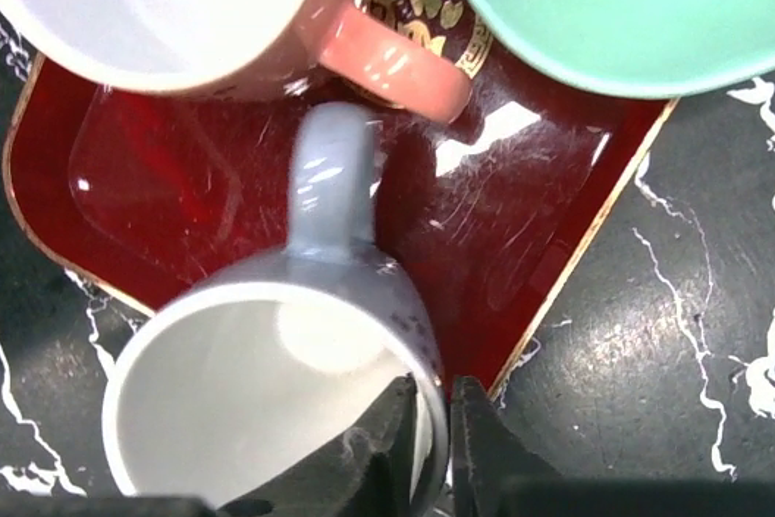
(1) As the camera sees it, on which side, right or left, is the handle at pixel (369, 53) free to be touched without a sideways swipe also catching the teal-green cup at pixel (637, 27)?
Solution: left
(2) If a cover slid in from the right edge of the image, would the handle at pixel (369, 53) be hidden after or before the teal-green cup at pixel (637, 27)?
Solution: after
